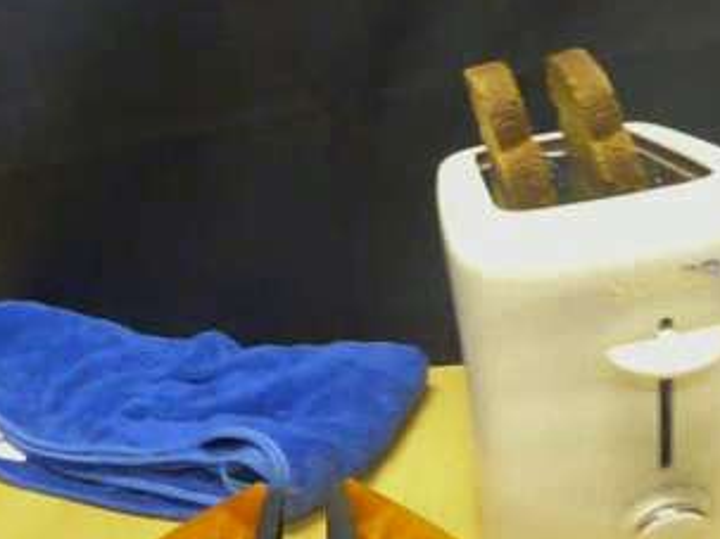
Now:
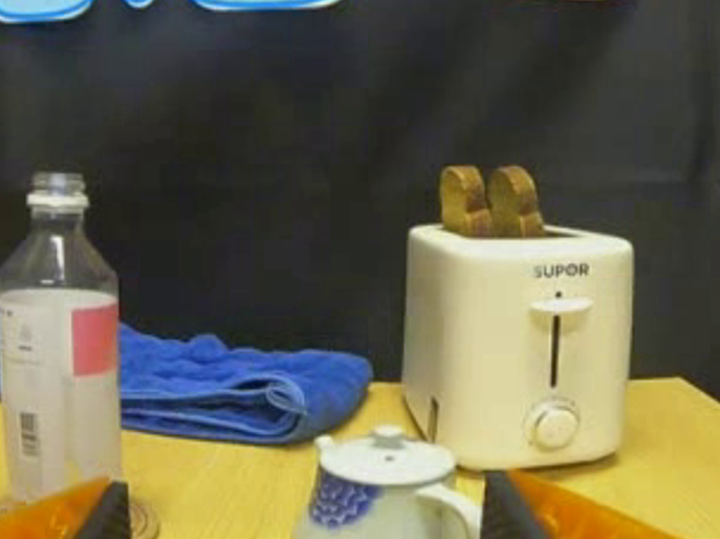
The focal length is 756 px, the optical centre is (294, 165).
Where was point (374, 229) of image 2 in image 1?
[406, 158]
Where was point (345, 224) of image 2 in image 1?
[367, 155]
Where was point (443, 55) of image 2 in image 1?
out of view
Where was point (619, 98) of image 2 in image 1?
out of view
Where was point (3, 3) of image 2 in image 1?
out of view
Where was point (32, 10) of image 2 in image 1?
out of view
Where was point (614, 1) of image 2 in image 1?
out of view
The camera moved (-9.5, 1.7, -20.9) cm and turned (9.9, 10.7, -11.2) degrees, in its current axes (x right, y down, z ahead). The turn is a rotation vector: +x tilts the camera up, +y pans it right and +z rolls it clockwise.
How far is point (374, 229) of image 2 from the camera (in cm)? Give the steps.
Match in image 1: (406, 158)
Lens distortion: too large to triangulate
Depth by eye ≈ 66.1 cm
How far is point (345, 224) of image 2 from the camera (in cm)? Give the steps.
Match in image 1: (367, 155)
Lens distortion: too large to triangulate
Depth by eye ≈ 66.3 cm
